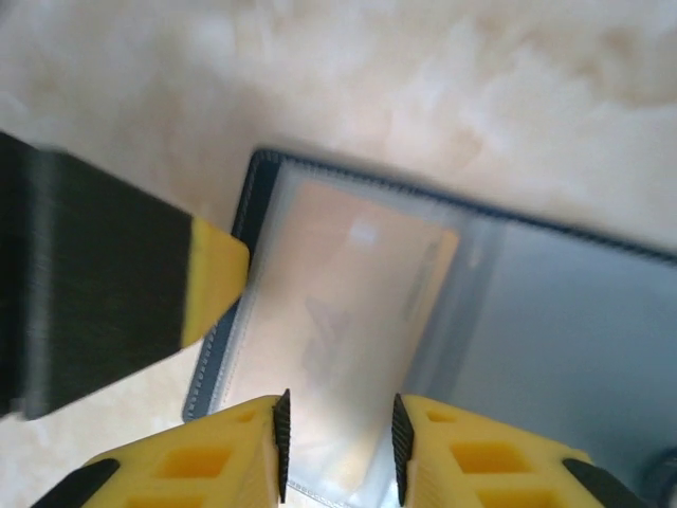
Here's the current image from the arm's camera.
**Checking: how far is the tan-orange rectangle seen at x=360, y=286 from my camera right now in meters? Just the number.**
0.14

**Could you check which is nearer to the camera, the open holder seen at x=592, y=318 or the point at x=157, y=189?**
open holder seen at x=592, y=318

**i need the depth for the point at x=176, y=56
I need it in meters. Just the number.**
0.17

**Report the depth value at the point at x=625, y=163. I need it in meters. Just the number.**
0.11

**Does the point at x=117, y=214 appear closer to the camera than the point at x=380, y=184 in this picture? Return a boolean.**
true

